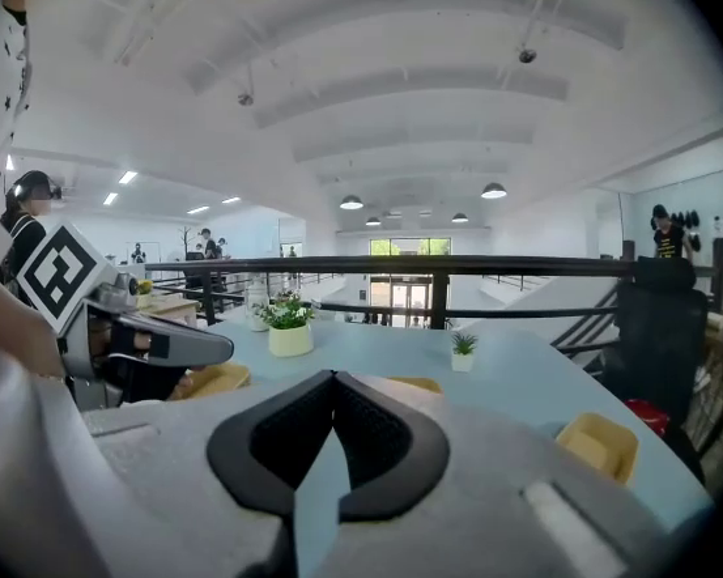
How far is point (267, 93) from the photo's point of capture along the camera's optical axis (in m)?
1.996

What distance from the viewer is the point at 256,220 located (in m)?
5.308

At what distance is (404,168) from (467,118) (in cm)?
191.5

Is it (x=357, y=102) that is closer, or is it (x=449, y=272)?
(x=449, y=272)

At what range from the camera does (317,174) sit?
463.8 centimetres

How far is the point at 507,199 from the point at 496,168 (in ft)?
3.405

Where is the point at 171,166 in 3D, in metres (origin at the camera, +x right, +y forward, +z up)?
(-2.448, 1.578, 1.565)

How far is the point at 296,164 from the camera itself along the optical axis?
4.191 m

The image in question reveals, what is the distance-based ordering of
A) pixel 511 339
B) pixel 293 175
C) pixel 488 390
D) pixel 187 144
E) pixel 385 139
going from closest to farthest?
pixel 488 390 → pixel 511 339 → pixel 187 144 → pixel 385 139 → pixel 293 175

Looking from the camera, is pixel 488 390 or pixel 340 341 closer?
pixel 488 390

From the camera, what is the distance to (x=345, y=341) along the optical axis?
626 mm

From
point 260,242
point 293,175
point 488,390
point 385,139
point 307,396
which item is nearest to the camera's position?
point 307,396

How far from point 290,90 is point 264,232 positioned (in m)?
4.108

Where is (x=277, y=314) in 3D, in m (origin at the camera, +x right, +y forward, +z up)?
(-0.219, 0.490, -0.070)

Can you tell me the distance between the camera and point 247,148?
2.793m

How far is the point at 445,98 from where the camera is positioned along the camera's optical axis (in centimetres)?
234.2

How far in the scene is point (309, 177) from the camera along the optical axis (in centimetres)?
483.9

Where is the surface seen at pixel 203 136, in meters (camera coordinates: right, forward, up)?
(-2.315, 1.860, 2.253)

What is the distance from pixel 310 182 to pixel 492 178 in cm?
499.8

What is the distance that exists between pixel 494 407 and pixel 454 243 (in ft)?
21.728

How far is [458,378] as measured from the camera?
1.386ft

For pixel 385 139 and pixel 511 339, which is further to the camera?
pixel 385 139

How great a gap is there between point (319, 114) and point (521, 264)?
12.748 feet
